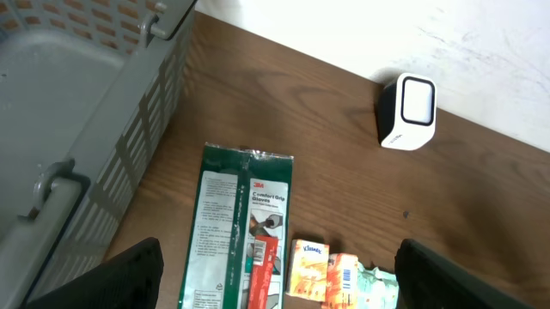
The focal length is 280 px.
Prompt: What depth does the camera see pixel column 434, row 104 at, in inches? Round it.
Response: About 20 inches.

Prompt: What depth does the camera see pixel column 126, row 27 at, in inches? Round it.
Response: About 15 inches.

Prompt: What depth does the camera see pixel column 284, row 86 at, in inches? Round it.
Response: About 20 inches.

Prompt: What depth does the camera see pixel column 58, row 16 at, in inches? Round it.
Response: About 15 inches.

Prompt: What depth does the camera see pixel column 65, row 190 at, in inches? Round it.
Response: About 6 inches.

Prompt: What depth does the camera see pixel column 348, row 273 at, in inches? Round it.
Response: About 15 inches.

